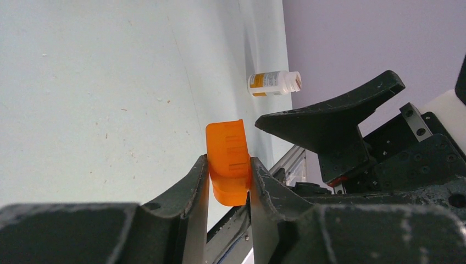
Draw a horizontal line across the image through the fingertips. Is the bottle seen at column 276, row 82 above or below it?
The bottle seen at column 276, row 82 appears above the fingertips in the image.
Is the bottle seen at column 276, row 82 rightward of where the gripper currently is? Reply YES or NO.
YES
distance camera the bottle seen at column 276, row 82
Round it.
It's about 48 centimetres away.
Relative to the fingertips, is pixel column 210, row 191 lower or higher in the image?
In the image, pixel column 210, row 191 appears lower than the fingertips.
